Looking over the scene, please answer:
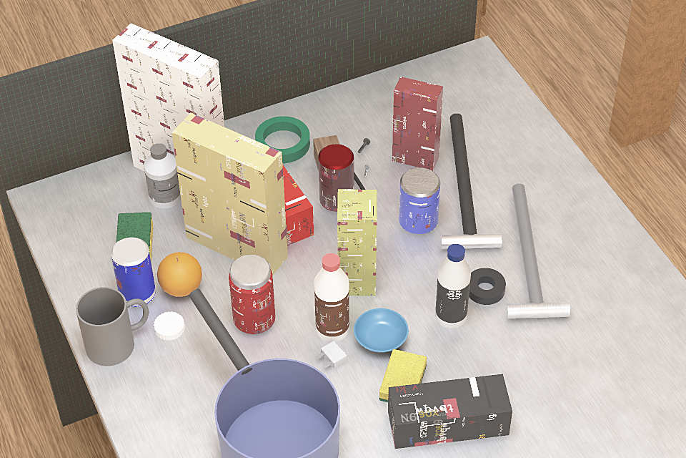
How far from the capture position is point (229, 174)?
244.2cm

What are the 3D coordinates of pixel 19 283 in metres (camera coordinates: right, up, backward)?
(-0.854, -0.142, -3.757)

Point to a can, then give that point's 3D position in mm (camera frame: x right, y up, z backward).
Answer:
(419, 200), at (138, 51, -2583)

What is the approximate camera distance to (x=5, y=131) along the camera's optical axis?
2.731 metres

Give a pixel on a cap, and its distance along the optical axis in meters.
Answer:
(169, 325), 2.503 meters

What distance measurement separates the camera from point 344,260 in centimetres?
248.6

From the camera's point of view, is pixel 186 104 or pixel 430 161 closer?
pixel 186 104

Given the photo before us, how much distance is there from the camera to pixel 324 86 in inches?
119.12

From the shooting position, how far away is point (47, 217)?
2.694 meters

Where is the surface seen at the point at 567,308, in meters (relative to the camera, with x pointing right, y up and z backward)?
(0.395, -0.139, -2.507)

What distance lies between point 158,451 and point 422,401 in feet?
1.456

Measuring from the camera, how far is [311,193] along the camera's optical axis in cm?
272.9

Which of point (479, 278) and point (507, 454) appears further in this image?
point (479, 278)

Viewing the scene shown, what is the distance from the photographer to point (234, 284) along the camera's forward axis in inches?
95.39

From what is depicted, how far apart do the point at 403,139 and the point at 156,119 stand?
47.3cm

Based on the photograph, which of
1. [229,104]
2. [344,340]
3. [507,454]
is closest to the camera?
[507,454]

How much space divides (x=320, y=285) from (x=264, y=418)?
0.243 m

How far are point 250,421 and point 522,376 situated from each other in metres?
0.473

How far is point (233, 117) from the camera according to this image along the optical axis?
9.750 ft
